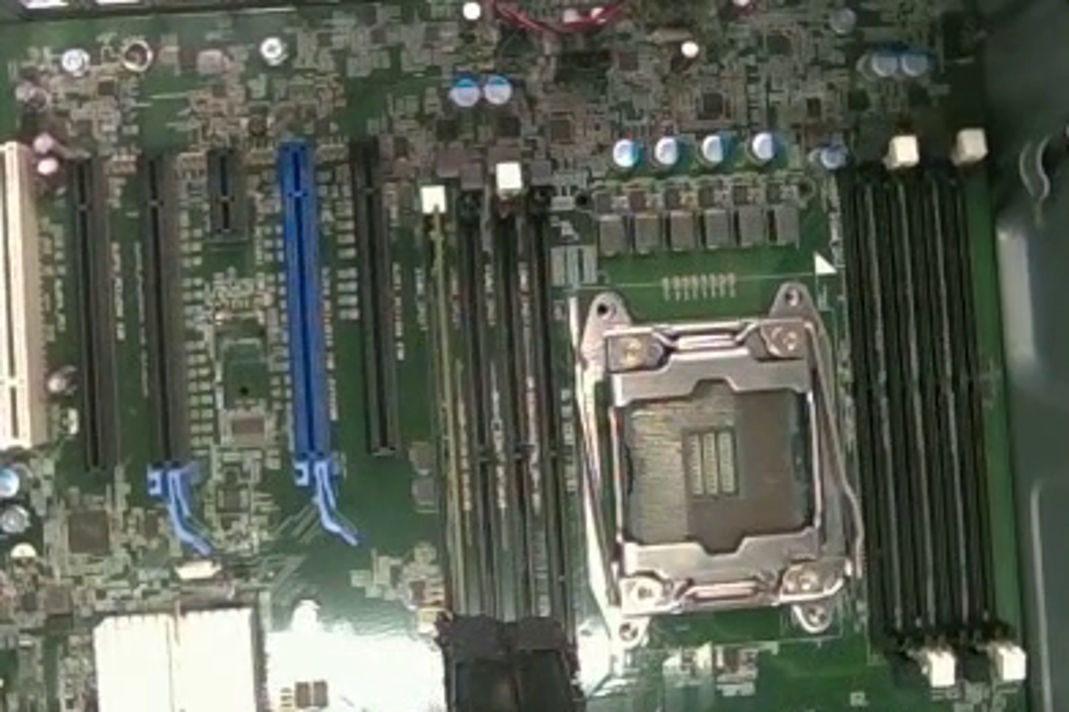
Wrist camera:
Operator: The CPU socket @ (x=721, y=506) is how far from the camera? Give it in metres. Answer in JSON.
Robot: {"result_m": 0.315}
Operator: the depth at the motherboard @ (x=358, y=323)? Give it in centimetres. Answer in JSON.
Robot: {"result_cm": 31.3}
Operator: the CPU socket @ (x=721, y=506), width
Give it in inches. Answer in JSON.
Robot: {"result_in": 2.9}
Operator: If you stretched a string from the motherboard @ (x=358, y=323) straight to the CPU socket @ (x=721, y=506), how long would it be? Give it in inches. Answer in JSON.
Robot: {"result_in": 4.7}
